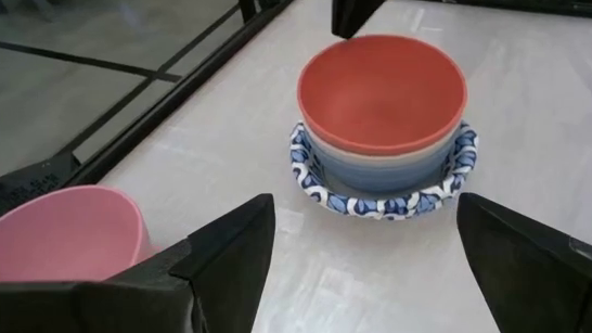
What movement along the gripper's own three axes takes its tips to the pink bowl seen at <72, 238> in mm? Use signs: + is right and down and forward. -251, 131, 175
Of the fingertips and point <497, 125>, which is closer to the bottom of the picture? the fingertips
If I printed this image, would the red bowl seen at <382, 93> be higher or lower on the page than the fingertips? higher
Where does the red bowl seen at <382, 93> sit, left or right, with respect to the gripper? right
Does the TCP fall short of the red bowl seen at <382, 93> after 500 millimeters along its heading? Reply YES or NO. NO
